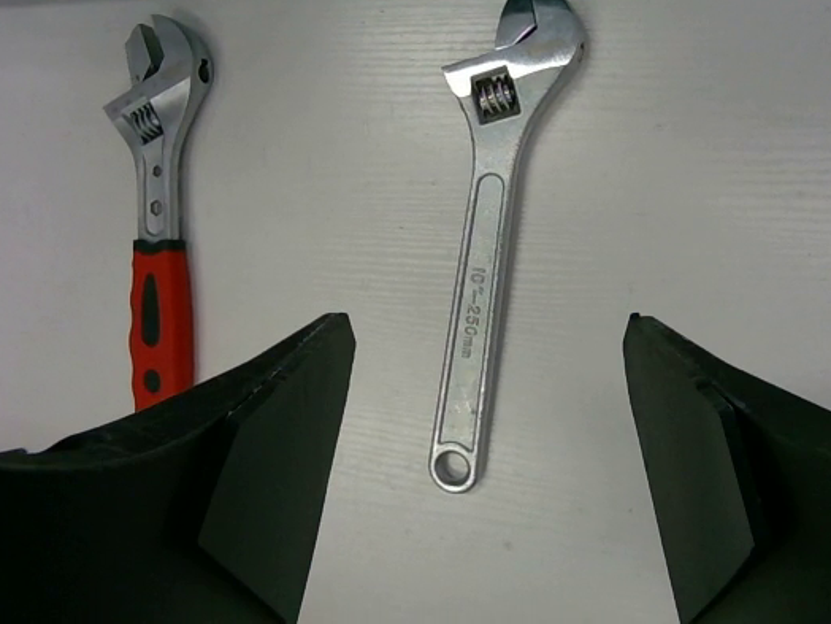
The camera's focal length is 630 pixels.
Is the silver adjustable wrench near (487, 213) within 9 inches of the gripper's fingertips in a straight line?
[A] No
[B] Yes
Answer: [B]
Is the straight-line separation between the red-handled adjustable wrench near (162, 308) and the gripper's fingertips more than 23 inches?
[A] Yes
[B] No
Answer: [B]
